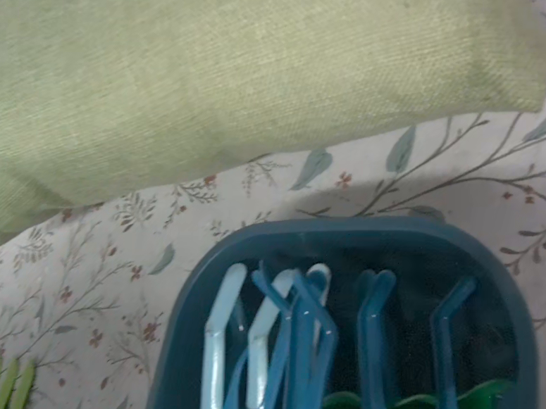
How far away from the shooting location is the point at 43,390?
1.263ft

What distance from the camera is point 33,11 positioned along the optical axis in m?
0.293

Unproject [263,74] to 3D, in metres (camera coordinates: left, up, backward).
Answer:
(0.003, 0.054, -0.218)

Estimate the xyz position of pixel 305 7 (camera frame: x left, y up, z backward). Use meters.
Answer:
(-0.015, 0.076, -0.202)

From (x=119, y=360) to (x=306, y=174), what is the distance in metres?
0.183

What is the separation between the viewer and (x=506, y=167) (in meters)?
0.228

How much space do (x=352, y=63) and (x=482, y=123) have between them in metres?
0.092

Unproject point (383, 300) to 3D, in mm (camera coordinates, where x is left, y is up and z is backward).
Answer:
(-46, -37, -186)

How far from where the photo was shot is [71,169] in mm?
298

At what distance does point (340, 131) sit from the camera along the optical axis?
0.754ft

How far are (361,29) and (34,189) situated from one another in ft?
0.800

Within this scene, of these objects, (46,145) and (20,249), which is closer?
(46,145)

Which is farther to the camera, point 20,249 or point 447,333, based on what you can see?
point 20,249

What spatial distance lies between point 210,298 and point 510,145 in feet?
0.552

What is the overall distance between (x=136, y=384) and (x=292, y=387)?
191 mm

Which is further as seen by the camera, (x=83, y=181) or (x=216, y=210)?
(x=216, y=210)

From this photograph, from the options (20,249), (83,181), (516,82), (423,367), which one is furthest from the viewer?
(20,249)

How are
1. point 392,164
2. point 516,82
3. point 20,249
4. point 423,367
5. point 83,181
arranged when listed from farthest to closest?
1. point 20,249
2. point 83,181
3. point 392,164
4. point 423,367
5. point 516,82

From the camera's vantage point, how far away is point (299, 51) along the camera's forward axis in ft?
0.681

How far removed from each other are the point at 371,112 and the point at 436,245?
69 mm

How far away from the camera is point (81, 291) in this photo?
1.324 ft

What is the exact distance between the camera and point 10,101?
0.295 meters

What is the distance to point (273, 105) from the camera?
226 mm
